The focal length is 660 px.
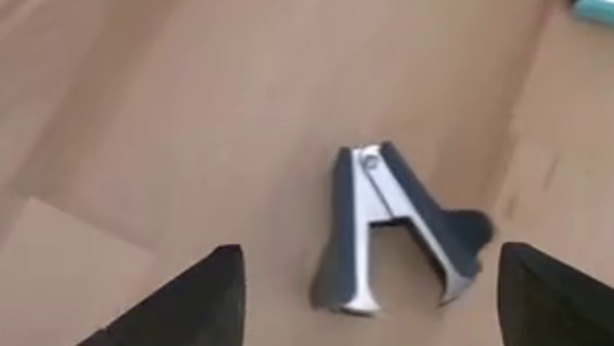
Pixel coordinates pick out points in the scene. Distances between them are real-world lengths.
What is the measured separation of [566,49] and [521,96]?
1.14 inches

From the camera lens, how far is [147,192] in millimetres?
204

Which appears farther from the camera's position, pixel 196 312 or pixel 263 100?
pixel 263 100

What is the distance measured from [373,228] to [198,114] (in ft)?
0.223

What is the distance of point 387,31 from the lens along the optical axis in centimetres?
23.3

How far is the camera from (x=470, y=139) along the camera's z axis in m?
0.232

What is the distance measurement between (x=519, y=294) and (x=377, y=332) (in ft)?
0.396

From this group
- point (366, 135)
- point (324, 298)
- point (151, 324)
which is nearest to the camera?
point (151, 324)

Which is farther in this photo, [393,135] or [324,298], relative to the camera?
[393,135]

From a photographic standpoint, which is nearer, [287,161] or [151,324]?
[151,324]

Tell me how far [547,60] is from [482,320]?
101mm

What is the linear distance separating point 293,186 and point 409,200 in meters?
0.038

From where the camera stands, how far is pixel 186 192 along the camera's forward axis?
206mm

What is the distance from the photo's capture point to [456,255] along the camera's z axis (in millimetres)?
197

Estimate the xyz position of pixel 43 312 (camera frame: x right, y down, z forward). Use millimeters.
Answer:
(-76, 40, 190)

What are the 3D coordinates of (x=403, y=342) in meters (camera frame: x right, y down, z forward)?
(0.031, 0.055, 0.212)

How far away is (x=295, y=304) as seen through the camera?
20.7cm

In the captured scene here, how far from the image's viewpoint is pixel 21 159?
19.7 centimetres

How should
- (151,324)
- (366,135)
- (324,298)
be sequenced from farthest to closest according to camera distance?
(366,135), (324,298), (151,324)

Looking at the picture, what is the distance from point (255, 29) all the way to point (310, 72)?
0.024m

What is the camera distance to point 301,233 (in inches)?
8.35

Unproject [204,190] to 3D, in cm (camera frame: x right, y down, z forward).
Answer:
(-3.2, 0.5, 20.8)

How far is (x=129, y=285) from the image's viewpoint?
0.197 m
